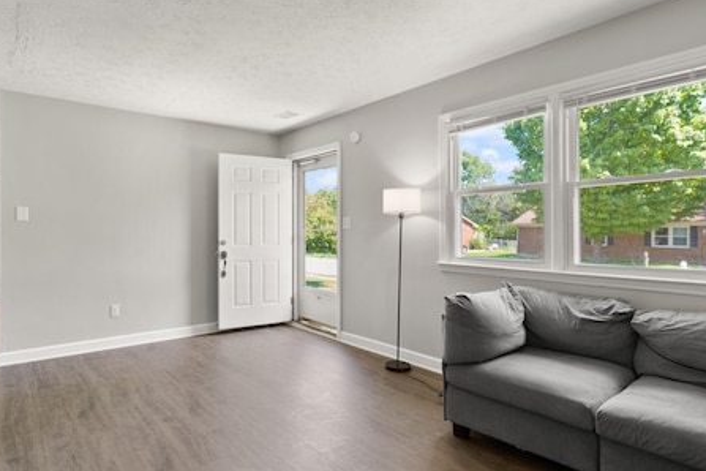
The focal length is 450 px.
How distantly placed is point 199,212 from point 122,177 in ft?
2.95

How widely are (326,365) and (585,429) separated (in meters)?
2.23

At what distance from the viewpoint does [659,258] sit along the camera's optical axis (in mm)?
2788

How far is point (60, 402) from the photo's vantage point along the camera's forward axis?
3.02 meters

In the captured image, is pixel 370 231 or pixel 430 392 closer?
pixel 430 392

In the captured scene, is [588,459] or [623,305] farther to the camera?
[623,305]

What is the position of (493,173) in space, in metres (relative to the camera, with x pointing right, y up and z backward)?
(1.07, 0.49, -3.61)

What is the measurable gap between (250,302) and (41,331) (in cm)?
207

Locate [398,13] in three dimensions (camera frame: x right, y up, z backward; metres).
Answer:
(0.26, 1.31, -2.69)

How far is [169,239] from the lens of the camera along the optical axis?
4802mm

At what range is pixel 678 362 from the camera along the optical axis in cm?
239

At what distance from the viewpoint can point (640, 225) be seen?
2.86 m

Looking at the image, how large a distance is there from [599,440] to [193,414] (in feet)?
7.44

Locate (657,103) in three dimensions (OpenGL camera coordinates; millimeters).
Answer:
(1760, 771, -2792)

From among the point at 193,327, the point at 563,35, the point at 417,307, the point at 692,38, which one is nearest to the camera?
the point at 692,38

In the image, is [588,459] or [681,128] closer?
[588,459]

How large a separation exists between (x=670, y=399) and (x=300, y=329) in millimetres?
3766

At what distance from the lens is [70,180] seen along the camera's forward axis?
13.5 feet

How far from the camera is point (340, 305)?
4.84 meters

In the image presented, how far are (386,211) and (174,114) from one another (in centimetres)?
254

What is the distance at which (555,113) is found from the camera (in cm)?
316

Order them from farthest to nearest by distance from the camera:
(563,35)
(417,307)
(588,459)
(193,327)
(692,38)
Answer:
(193,327) → (417,307) → (563,35) → (692,38) → (588,459)

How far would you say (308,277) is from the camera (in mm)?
5657
